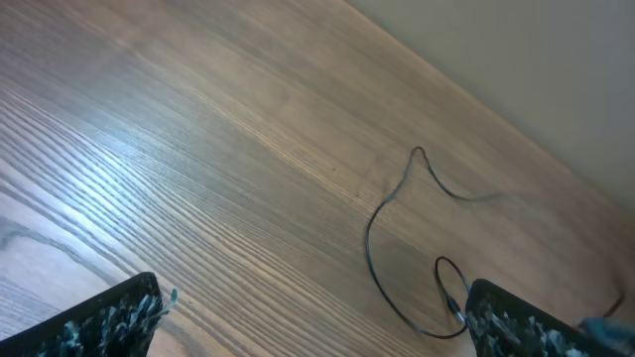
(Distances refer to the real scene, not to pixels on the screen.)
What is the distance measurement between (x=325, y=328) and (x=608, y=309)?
0.55 metres

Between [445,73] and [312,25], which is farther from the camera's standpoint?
[445,73]

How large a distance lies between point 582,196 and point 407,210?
18.42 inches

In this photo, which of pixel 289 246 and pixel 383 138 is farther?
pixel 383 138

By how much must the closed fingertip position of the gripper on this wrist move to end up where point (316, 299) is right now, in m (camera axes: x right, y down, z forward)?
(-0.002, 0.114, 0.296)

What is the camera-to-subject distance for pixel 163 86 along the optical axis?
426 mm

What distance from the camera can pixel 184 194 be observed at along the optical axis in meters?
0.38

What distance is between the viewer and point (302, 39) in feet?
1.82

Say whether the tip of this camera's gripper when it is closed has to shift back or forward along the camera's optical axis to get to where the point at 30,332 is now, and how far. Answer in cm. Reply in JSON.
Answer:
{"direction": "back", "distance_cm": 3.6}

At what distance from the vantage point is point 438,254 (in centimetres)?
48.4

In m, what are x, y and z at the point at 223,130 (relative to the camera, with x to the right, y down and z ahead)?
(-0.128, -0.065, 0.434)

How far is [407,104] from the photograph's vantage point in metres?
0.59

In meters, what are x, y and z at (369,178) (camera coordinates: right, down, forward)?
(0.078, -0.001, 0.492)

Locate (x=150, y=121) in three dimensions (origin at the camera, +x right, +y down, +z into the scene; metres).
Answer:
(-0.211, -0.072, 0.401)

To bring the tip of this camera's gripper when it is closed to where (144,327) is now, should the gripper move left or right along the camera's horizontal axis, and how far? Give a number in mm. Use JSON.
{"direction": "left", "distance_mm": 46}

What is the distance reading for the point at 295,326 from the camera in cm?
37.1

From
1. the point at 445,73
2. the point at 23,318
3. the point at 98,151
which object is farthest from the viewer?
the point at 445,73

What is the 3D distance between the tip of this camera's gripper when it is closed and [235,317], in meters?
0.30

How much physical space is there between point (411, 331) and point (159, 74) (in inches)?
18.85

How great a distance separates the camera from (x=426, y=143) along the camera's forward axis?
567mm

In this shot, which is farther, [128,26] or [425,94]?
[425,94]

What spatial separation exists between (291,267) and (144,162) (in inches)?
8.51

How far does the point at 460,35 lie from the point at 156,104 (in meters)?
0.55

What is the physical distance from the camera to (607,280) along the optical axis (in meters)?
0.60

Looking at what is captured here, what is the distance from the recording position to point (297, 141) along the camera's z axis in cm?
46.9

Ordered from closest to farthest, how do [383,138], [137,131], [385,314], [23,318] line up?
[23,318] → [137,131] → [385,314] → [383,138]
